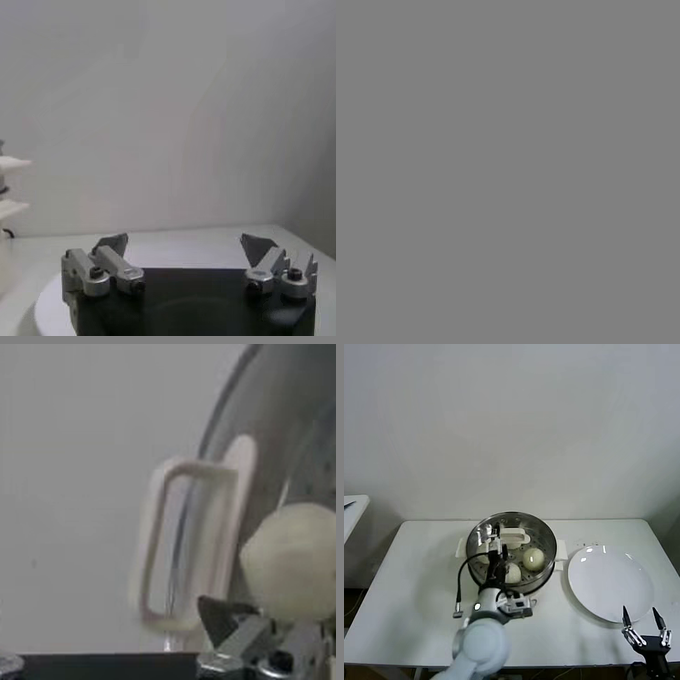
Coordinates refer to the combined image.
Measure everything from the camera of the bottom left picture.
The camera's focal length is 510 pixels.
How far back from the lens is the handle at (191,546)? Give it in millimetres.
377

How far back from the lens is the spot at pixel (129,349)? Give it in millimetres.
552

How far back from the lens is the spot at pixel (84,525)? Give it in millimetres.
558

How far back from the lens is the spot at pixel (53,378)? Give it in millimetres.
532

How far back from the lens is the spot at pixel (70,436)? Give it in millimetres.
542

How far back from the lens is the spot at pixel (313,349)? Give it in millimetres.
302

